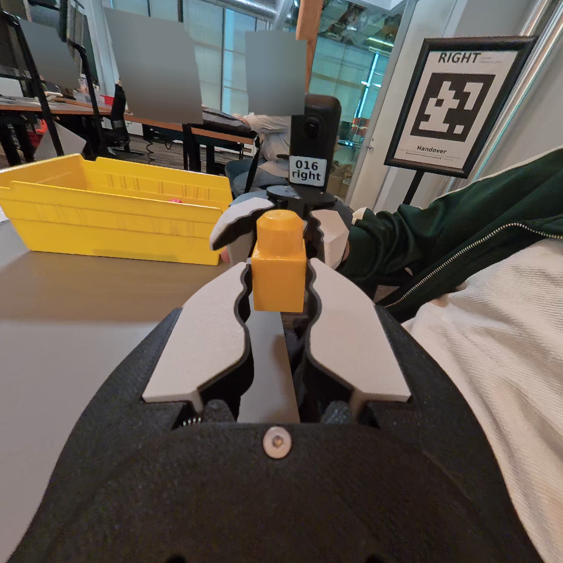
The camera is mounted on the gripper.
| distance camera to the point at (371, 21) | 365.8 cm |
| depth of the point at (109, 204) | 31.0 cm |
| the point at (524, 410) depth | 17.0 cm |
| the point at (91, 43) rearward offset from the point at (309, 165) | 393.7 cm |
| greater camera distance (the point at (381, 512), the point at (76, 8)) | The point at (76, 8) |
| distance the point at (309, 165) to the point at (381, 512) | 26.2 cm |
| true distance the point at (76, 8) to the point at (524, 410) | 187.1 cm |
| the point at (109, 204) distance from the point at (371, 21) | 541.1 cm |
